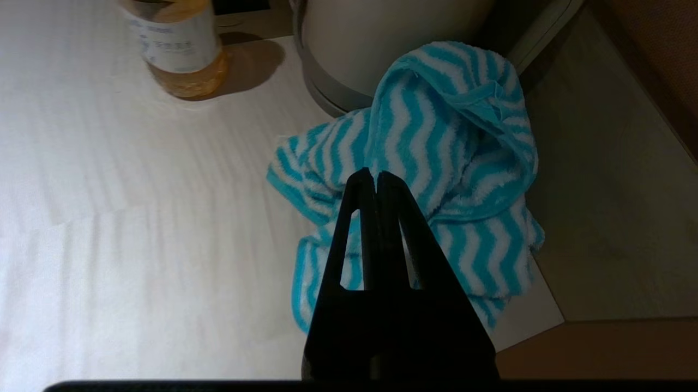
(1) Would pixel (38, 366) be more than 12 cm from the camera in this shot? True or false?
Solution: true
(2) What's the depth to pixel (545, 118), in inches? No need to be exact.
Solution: I'd say 11 in.
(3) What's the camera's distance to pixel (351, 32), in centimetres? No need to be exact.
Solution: I'd say 27 cm.
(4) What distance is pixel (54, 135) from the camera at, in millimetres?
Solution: Close to 323 mm.
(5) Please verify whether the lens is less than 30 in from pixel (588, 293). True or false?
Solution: true
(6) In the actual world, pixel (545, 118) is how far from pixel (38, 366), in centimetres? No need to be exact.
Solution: approx 44 cm
